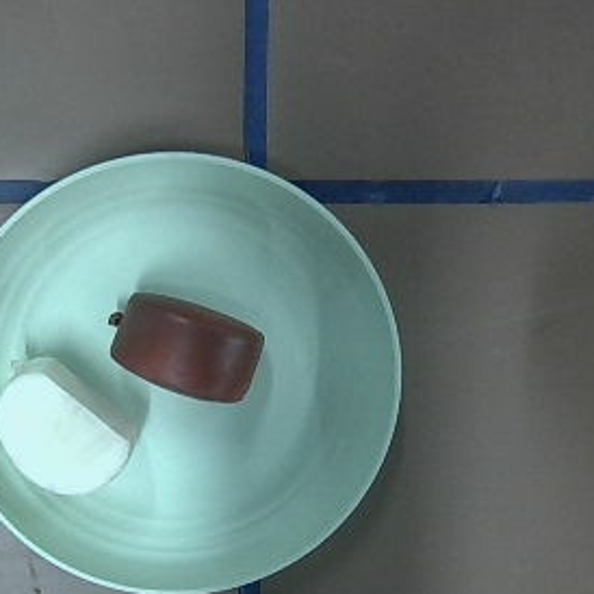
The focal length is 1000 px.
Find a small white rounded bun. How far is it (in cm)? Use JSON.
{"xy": [63, 434], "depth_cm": 43.3}
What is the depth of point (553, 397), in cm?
46.8
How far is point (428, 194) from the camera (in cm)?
44.6
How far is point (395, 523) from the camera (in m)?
0.483
